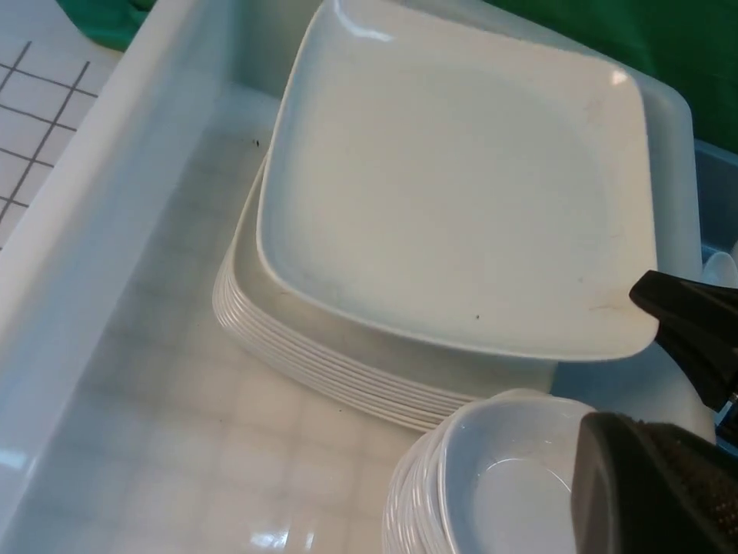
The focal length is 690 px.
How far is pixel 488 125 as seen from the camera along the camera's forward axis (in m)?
0.503

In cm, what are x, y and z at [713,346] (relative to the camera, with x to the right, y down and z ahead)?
(17.8, 3.6, 35.8)

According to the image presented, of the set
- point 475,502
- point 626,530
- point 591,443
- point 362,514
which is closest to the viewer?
point 626,530

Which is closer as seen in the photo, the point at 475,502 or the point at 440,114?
the point at 475,502

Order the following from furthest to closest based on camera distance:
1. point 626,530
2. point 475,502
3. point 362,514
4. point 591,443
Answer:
1. point 362,514
2. point 475,502
3. point 591,443
4. point 626,530

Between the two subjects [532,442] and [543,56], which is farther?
[543,56]

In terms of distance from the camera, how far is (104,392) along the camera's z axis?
45.9 centimetres

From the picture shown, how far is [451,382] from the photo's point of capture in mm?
453

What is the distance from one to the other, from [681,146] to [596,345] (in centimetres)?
22.7

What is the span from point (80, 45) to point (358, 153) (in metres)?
0.297

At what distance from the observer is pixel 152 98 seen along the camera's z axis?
0.426 m

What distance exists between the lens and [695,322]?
36.6cm

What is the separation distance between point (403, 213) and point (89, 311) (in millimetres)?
206

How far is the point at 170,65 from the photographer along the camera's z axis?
0.439 m

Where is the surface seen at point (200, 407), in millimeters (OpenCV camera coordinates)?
(-114, 88, 471)

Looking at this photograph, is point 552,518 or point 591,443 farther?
point 552,518

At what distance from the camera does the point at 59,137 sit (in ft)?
1.793

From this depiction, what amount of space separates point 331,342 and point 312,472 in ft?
0.323

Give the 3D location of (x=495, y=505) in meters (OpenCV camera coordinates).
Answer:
(0.071, 0.128, 0.388)

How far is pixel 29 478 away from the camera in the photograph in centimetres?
42.0

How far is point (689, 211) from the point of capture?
49.9 cm

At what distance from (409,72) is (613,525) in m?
0.468

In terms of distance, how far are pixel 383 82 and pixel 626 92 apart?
18.5cm
